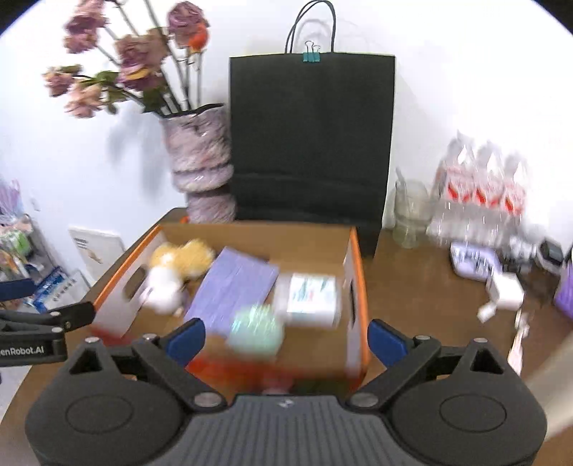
<question>If I'm looking through this camera, how far away is pixel (200, 313)?</question>
<answer>337 mm</answer>
<question>Estimate the distance from the camera to pixel (60, 226).</question>
<answer>940 mm</answer>
<question>distance camera pixel (274, 135)</question>
<answer>376 mm</answer>
<question>Distance from pixel (424, 370) to pixel (200, 313)?</question>
<answer>314 mm</answer>
<question>what is distance of pixel (314, 332) to the camera</question>
<answer>325 mm</answer>
